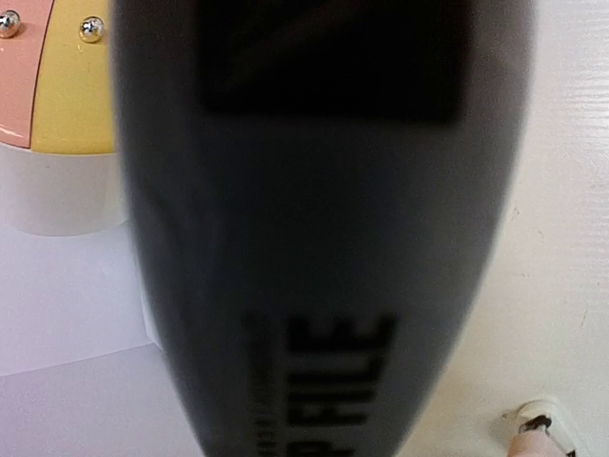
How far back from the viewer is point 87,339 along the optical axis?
49.2 centimetres

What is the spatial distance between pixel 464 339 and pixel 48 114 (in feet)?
0.96

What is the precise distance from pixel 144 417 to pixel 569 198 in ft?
1.57

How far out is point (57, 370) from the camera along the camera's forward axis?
0.43 meters

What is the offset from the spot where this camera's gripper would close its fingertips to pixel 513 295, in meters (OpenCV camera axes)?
(0.109, -0.017, 0.040)

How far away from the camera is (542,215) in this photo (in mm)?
121

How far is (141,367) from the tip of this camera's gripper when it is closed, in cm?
51.3

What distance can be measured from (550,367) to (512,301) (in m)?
0.04

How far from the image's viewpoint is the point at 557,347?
11.5cm

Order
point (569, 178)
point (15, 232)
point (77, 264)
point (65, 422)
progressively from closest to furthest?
point (569, 178) < point (65, 422) < point (15, 232) < point (77, 264)

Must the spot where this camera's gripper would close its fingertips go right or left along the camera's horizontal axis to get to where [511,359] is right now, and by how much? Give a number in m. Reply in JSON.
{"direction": "right", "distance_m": 0.113}

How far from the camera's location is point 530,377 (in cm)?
12.5

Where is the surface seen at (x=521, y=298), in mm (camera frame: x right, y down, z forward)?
(112, 37, 130)

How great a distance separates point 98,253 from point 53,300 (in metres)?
0.12

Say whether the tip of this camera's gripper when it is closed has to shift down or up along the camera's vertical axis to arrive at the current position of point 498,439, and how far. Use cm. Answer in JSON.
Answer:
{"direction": "down", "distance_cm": 7.3}

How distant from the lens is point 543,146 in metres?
0.12

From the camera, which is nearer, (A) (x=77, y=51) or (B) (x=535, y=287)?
(B) (x=535, y=287)

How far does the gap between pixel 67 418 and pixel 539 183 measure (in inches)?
21.33

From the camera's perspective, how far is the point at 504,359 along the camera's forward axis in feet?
0.45

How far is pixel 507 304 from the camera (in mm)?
136

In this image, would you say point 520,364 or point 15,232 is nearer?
point 520,364

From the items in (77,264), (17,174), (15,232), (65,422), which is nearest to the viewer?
(17,174)

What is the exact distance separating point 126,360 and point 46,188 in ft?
1.38

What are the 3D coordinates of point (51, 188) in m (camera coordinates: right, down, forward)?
(-0.194, -0.028, 0.208)

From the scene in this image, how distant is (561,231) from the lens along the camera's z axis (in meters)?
0.12

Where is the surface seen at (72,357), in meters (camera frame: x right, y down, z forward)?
(-0.413, 0.249, 0.469)

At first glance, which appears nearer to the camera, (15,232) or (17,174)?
(17,174)
